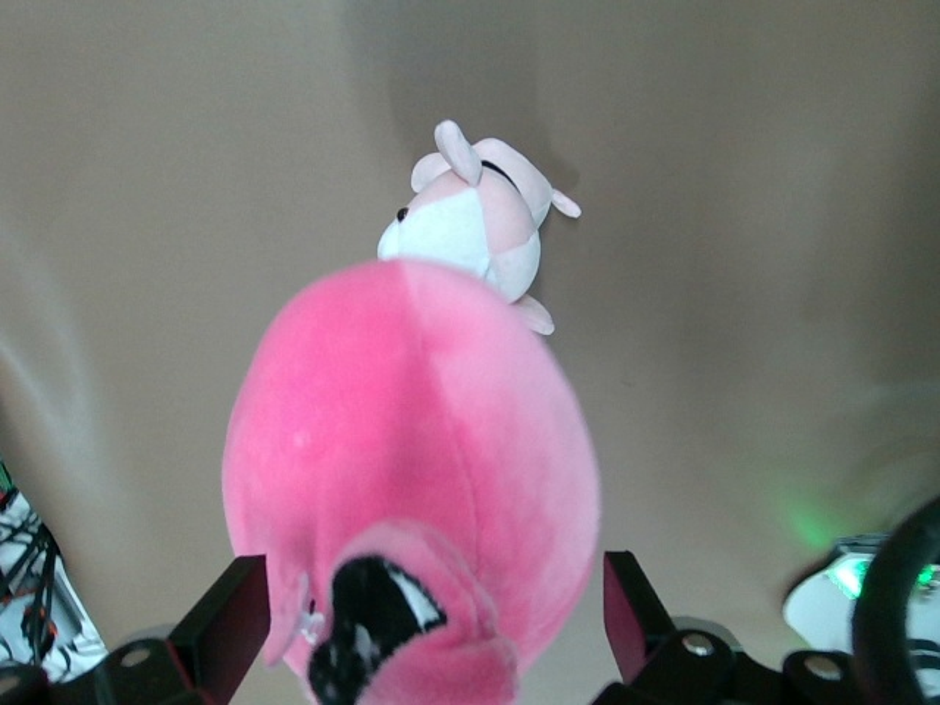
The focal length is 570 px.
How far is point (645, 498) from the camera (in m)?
0.687
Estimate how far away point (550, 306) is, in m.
0.567
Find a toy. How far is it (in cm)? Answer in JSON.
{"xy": [413, 439], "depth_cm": 15.7}
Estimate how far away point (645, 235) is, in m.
0.545
